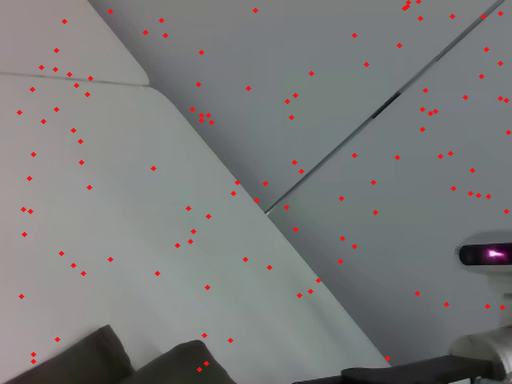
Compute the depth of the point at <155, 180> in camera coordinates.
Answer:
66.9 cm
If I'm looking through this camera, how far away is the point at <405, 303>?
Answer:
82.6 cm
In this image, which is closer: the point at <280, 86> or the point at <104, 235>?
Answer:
The point at <104, 235>
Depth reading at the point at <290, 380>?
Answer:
59.6 cm
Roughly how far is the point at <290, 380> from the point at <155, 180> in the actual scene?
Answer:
22.7 cm
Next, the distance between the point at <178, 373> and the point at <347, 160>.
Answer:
46.1 cm
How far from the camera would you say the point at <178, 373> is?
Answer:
41.8 cm
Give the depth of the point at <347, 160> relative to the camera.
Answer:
82.6 cm
